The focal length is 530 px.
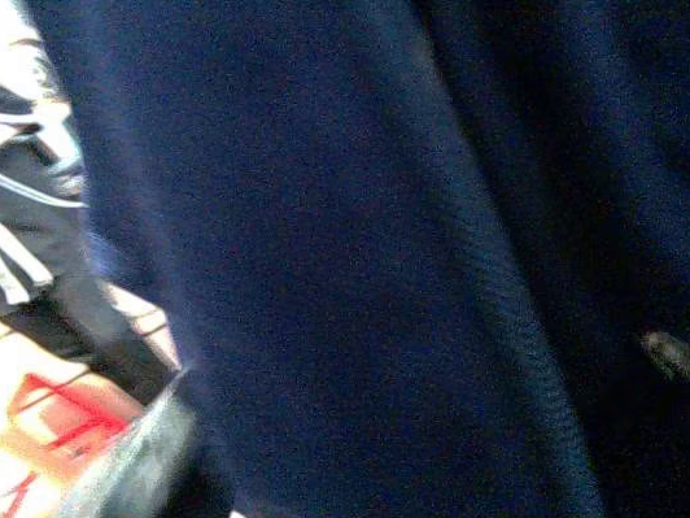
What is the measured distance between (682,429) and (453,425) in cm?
3.0

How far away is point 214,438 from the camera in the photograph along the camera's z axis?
0.225 feet

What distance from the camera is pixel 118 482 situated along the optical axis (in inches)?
2.51

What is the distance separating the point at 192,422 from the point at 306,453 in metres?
0.016

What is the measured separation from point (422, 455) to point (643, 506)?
31 millimetres

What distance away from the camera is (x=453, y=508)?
6.4 centimetres

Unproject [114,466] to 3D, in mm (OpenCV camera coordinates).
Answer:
(-28, 25, 66)

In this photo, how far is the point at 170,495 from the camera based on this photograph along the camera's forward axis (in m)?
0.067

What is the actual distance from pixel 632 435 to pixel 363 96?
5.5 centimetres

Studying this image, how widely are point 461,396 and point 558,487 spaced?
14mm

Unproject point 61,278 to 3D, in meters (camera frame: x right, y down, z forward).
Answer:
(-0.504, 0.034, 0.937)

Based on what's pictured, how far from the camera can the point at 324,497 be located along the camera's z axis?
65mm

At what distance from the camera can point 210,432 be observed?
0.224ft

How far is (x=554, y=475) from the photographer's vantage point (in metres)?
0.060

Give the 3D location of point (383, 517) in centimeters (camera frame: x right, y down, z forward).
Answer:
(0.5, 3.1, 6.4)

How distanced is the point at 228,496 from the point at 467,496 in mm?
32

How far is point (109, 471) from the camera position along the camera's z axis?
0.065 meters

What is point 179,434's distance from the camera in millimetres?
68
